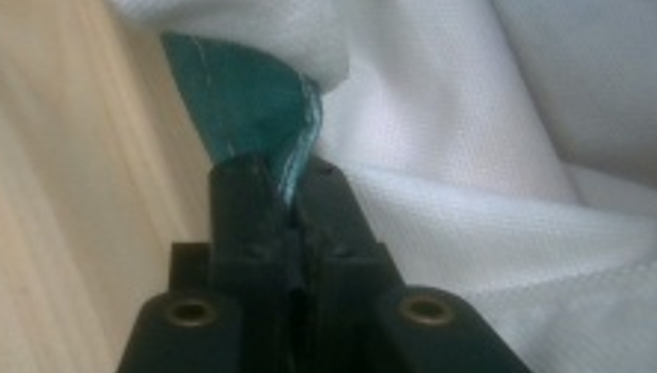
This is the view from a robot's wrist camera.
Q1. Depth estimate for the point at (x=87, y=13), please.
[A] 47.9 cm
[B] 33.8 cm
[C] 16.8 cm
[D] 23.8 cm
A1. C

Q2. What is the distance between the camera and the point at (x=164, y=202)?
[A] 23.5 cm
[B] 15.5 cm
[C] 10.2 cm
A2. B

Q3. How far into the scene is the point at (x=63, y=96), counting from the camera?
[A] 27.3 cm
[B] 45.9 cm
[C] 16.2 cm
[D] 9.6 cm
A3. C

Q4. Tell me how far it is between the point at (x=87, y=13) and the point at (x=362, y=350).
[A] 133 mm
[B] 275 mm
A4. A

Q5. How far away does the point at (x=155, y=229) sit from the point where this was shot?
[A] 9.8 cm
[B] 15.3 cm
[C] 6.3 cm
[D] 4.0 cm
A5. B

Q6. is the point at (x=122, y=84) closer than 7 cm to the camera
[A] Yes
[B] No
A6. B

